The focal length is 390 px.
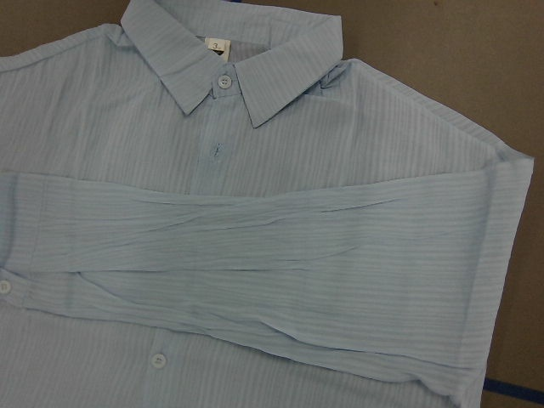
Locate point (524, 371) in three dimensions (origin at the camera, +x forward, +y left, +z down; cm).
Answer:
(31.5, -20.2, 13.6)

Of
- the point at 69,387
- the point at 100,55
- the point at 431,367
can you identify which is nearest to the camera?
the point at 431,367

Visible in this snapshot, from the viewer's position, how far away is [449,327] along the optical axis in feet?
1.039

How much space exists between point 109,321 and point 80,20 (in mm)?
296

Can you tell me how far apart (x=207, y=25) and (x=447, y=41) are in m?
0.225

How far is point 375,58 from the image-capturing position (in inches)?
14.33

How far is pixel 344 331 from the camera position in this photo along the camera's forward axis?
326 millimetres

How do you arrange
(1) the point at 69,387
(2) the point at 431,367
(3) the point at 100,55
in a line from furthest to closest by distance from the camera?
(3) the point at 100,55, (1) the point at 69,387, (2) the point at 431,367

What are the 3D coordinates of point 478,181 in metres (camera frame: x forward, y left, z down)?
(0.335, -0.175, -0.018)

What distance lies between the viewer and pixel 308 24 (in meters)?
0.369

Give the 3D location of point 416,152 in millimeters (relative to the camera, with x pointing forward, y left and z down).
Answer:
(345, -126, -44)

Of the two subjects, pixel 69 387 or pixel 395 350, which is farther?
pixel 69 387

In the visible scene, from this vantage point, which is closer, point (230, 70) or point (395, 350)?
point (395, 350)

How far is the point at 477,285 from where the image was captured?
0.318 meters

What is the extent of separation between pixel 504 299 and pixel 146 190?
0.322 metres

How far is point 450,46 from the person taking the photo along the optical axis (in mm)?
359

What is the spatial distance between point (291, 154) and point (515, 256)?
208mm

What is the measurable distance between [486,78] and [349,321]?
0.812ft

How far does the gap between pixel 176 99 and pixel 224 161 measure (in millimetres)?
76

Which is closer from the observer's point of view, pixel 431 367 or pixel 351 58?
pixel 431 367

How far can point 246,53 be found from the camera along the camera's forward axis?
14.69 inches

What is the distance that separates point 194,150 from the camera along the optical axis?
0.364 metres

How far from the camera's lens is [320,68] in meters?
0.352
